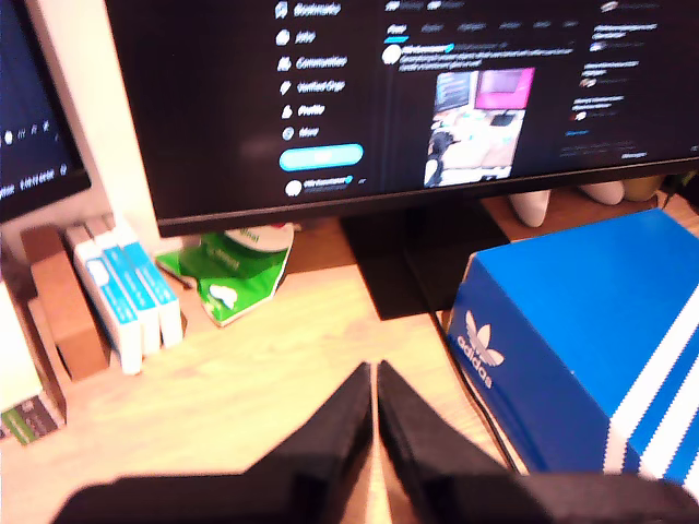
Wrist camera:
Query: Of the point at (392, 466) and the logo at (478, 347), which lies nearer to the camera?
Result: Closer: the point at (392, 466)
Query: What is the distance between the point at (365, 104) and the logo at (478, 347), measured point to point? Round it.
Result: About 22 centimetres, straight-line.
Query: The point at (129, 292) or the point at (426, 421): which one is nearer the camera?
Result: The closer one is the point at (426, 421).
